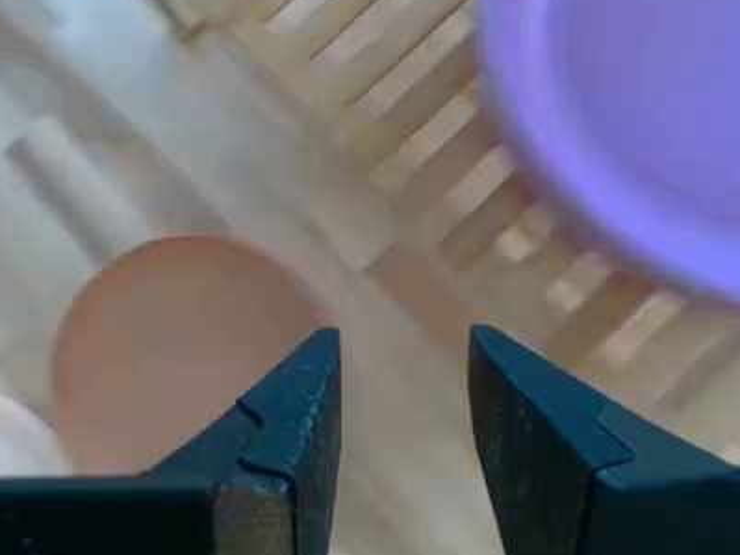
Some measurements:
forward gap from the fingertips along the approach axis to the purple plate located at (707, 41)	5.0 in
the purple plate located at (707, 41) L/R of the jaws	right
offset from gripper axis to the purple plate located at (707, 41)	right 4.5 in; up 2.0 in
